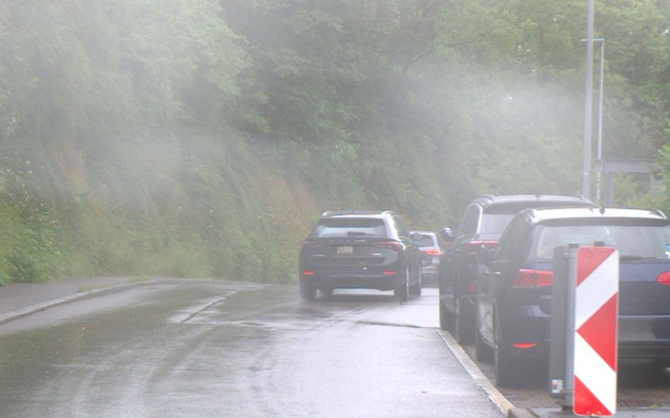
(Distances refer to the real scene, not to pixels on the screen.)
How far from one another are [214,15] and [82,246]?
950 inches

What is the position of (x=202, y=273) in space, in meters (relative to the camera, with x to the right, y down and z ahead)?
(-3.51, 1.70, 55.49)

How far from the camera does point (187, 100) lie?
5532 centimetres

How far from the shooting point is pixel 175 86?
5692 cm

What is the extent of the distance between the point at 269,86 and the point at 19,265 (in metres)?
39.0

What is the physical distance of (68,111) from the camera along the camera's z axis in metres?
44.4

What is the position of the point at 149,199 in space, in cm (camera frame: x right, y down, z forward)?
(-457, -23, 5178)

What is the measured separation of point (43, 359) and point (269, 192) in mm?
29159

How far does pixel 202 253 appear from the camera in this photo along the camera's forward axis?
5555 cm

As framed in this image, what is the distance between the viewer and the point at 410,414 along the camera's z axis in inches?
494

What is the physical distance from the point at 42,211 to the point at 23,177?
6718 millimetres

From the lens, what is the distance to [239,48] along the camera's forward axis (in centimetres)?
6396

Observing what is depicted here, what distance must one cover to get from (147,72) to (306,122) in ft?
70.8

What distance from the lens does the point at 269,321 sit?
12550 millimetres

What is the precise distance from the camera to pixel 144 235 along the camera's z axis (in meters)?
49.2

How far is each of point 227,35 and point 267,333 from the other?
167ft

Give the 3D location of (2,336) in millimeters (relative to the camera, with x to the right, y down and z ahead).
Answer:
(-3489, 1335, 22061)

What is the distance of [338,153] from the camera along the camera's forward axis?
3150 inches
